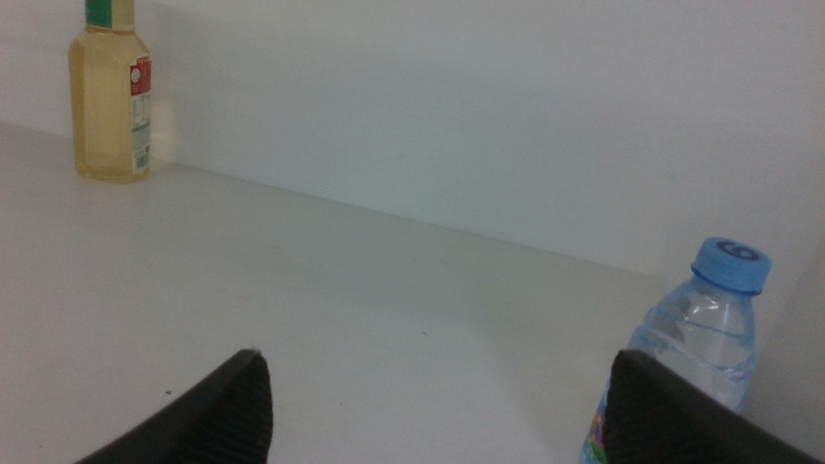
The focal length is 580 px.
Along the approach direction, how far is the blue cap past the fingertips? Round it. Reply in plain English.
For the fingertips to be even with the blue cap, the arm must advance 5 inches.

